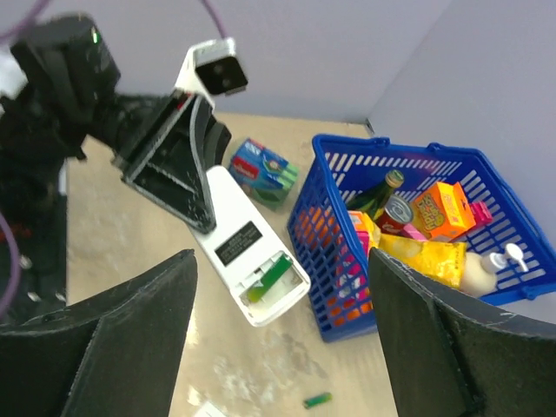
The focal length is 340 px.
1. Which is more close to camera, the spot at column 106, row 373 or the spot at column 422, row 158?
The spot at column 106, row 373
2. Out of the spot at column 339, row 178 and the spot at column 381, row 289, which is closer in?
The spot at column 381, row 289
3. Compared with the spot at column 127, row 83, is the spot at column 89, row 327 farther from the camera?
No
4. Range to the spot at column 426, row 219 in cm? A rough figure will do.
67 centimetres
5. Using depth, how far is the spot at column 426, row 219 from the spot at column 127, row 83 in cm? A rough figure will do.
65 centimetres
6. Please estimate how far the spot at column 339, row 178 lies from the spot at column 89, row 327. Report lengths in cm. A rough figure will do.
54 centimetres
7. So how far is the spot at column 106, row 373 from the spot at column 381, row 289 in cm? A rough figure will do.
9 centimetres
